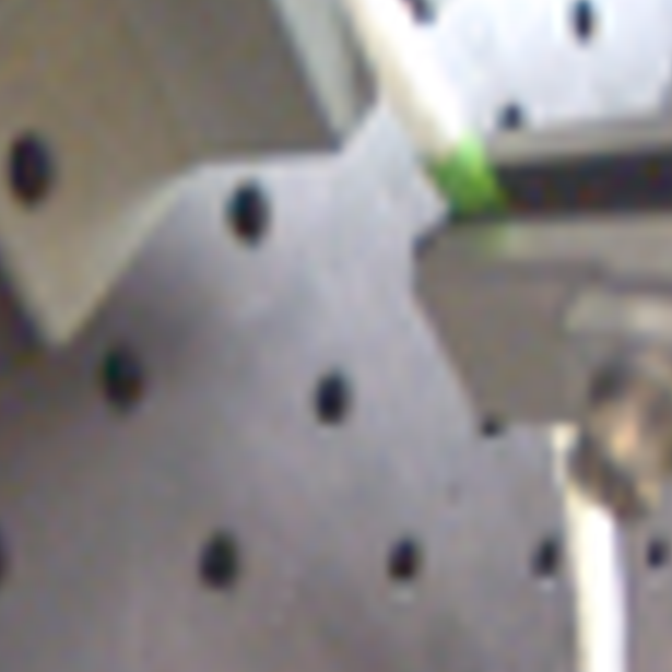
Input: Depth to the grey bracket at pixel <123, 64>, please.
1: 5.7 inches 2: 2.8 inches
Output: 1
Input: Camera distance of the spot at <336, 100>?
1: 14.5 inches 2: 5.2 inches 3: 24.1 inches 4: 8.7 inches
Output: 2
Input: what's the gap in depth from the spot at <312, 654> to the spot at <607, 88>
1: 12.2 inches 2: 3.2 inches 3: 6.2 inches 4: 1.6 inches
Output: 4
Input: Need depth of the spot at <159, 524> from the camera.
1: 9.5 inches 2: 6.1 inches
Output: 2
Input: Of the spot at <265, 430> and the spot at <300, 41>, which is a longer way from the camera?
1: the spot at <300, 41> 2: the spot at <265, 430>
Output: 2
